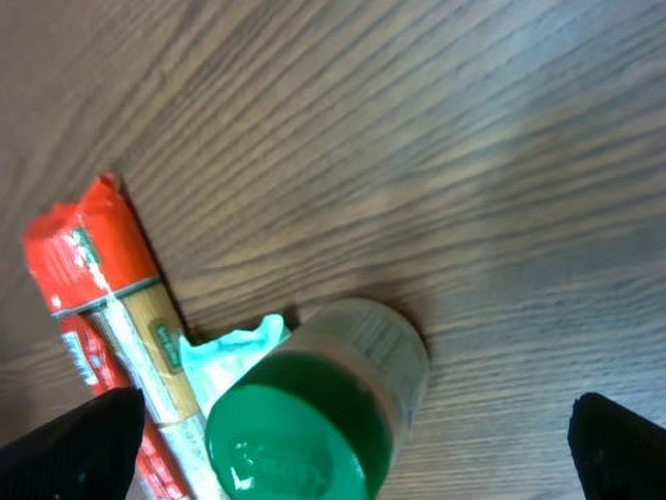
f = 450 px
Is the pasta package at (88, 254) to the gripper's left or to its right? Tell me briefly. Left, no doubt.
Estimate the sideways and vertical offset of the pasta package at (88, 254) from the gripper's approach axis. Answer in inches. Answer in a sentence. It's 5.9 inches left and 1.4 inches down.
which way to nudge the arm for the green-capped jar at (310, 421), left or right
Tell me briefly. Left, I think.
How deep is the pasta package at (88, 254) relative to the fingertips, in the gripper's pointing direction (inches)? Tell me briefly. 6.0 inches from the fingertips.
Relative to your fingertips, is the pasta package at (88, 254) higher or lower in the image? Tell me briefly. The pasta package at (88, 254) is higher in the image.
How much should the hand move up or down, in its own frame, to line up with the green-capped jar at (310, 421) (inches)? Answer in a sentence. You'd move 1.4 inches down.
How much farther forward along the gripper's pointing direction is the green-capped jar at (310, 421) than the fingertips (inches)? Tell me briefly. Approx. 1.3 inches.
